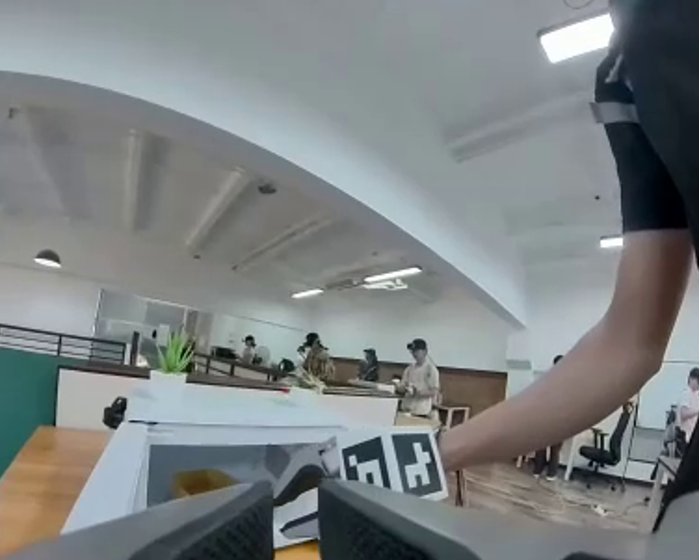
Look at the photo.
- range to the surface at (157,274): 451 cm
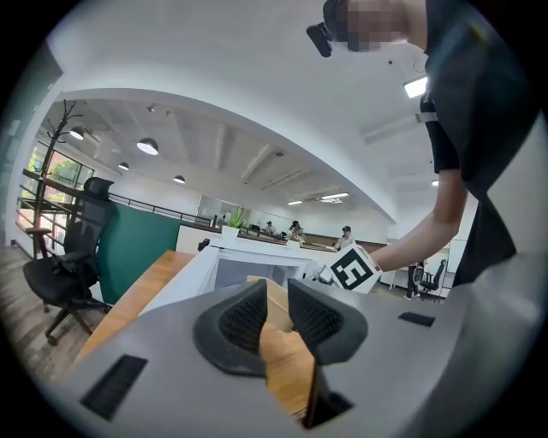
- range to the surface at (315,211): 552 cm
